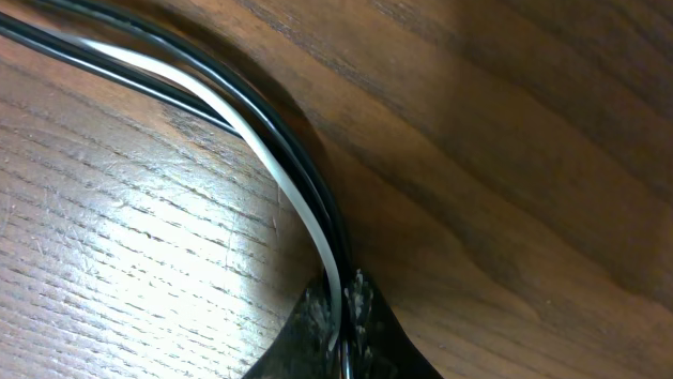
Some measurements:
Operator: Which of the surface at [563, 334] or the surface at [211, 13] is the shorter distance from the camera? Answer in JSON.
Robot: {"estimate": "surface at [211, 13]"}
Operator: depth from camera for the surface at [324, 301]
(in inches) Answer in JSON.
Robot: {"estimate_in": 3.6}
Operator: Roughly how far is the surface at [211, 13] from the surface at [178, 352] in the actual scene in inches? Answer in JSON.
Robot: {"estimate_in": 3.6}
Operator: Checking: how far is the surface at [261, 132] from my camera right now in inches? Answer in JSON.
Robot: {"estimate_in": 3.4}
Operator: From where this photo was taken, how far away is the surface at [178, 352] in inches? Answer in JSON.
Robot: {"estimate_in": 3.9}
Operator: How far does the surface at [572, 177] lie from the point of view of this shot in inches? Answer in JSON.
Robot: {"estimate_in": 3.7}
